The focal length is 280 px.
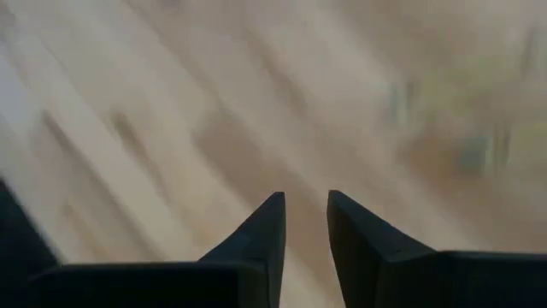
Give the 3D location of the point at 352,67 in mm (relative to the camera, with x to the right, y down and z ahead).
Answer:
(45, -54, 172)

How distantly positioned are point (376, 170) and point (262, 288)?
13.9 centimetres

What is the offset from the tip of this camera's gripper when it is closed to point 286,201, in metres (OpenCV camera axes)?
(-0.005, 0.014, 0.085)

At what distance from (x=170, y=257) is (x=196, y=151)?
9.3 cm

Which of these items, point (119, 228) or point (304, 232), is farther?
point (119, 228)

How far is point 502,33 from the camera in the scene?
0.149 metres

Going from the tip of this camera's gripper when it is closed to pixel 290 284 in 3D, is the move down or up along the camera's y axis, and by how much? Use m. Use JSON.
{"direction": "down", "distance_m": 0.076}

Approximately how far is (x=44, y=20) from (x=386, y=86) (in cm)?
28.9

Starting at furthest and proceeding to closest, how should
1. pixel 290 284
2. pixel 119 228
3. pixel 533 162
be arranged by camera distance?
pixel 119 228, pixel 290 284, pixel 533 162

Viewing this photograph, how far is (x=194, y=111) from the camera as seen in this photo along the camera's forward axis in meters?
0.207

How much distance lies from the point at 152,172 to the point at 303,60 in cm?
14.7

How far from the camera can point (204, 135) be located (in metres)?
0.206

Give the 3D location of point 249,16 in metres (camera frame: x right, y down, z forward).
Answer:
(-0.021, -0.093, 0.187)

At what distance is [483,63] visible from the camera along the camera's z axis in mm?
153

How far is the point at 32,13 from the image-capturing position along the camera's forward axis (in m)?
0.242

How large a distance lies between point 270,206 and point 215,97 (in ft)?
0.437

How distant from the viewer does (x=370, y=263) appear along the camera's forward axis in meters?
0.064

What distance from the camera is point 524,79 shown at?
148 mm

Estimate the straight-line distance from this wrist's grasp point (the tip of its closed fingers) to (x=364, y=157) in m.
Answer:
0.082

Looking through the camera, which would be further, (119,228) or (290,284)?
(119,228)

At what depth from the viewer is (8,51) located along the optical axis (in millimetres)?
255

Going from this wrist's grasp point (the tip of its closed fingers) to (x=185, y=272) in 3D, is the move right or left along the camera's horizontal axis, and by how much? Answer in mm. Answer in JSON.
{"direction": "left", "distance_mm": 22}

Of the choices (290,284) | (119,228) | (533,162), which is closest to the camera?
(533,162)

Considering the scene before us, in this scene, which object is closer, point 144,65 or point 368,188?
point 368,188

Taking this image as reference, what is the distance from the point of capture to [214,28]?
0.640 ft

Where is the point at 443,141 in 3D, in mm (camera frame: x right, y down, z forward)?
(96, -8, 162)

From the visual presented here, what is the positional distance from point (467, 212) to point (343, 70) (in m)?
0.114
